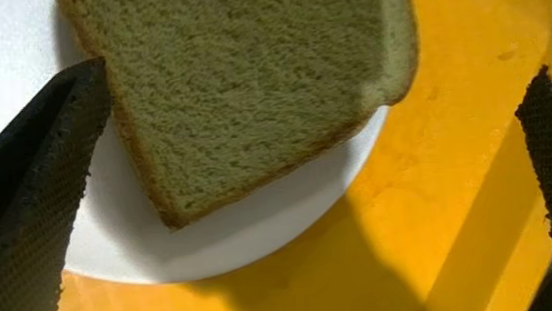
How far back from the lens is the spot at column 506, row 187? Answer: That's 29.5 centimeters.
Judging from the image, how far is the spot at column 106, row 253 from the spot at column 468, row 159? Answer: About 18.2 centimeters, straight-line.
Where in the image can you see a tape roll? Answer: I can't find the tape roll in this picture.
